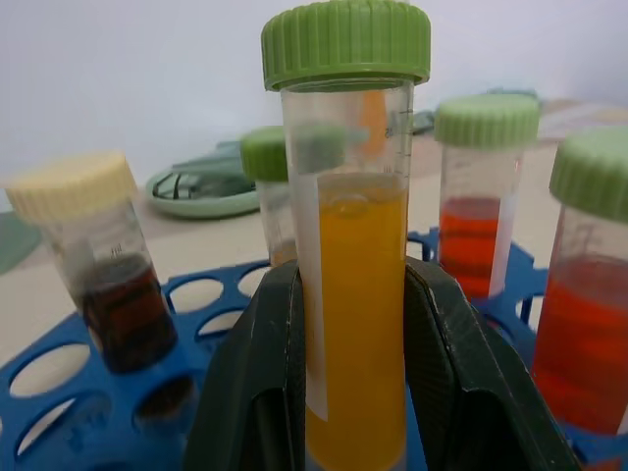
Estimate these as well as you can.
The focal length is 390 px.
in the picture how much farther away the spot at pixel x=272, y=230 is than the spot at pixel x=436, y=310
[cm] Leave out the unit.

6.1

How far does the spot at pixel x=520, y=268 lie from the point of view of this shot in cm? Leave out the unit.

16.9

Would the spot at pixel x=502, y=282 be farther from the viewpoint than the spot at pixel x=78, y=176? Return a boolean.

true

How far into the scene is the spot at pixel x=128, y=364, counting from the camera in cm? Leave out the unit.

13.7

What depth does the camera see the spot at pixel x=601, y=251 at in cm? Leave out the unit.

8.4

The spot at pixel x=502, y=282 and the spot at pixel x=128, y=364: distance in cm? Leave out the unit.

14.5

